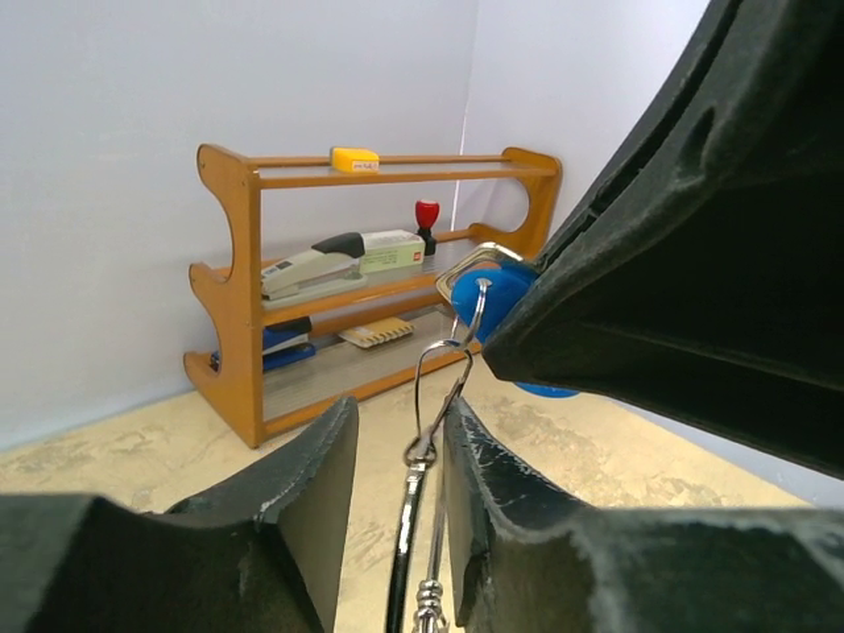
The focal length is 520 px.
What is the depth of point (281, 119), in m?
0.64
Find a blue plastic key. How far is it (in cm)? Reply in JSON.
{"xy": [511, 280], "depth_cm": 11.6}
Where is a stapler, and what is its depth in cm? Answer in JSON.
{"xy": [321, 271], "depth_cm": 57.1}
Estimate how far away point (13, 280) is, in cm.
50.8
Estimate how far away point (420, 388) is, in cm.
70.1
